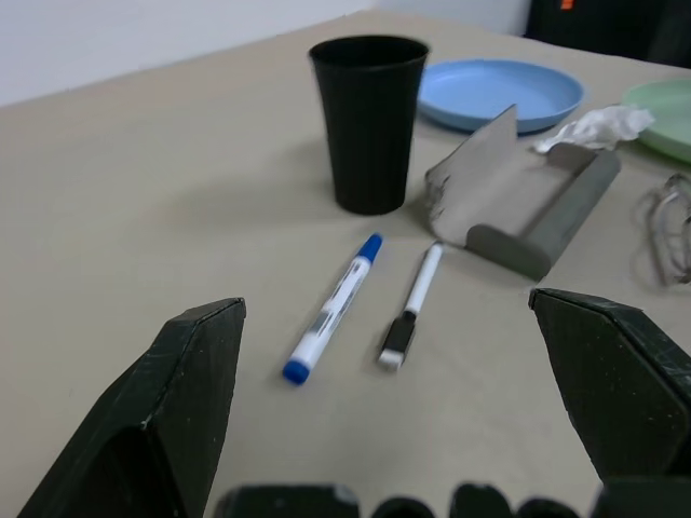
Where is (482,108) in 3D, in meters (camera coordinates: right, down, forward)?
(0.146, -0.163, 0.452)

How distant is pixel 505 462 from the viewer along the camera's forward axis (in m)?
0.19

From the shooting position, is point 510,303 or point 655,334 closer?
point 655,334

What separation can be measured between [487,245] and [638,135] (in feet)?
0.77

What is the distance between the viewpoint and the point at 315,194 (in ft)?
1.12

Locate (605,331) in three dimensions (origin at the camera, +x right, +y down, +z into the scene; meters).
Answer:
(0.047, 0.013, 0.076)

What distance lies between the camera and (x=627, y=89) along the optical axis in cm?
48.3

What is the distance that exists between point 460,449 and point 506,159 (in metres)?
0.26

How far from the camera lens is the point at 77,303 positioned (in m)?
0.26

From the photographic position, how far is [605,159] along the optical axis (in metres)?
0.33

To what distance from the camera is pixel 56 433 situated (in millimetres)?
199

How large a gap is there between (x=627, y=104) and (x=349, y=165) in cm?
33.6

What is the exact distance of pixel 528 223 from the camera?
295 millimetres

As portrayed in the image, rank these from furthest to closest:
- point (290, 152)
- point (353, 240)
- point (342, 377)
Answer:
point (290, 152)
point (353, 240)
point (342, 377)

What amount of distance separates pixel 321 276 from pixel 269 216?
0.256ft

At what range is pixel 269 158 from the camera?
38.9cm

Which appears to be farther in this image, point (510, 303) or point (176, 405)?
point (510, 303)

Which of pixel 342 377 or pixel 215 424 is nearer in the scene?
pixel 215 424

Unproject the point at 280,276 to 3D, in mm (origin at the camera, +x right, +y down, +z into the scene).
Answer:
(-42, 10, 275)

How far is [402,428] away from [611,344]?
0.14 m

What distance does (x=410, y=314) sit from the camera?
23.7 cm

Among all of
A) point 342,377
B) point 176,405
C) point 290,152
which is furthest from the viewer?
point 290,152

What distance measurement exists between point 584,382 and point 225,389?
7.2 centimetres
